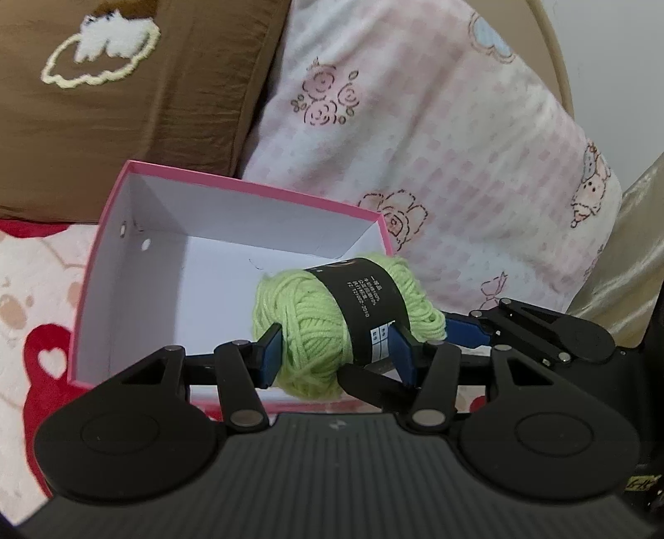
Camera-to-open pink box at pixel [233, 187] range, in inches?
It's 11.2 inches away.

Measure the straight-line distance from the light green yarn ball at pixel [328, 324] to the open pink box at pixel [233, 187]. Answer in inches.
About 8.0 inches apart.

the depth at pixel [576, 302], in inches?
I'd say 26.9 inches.

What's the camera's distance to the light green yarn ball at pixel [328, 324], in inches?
About 5.2 inches.

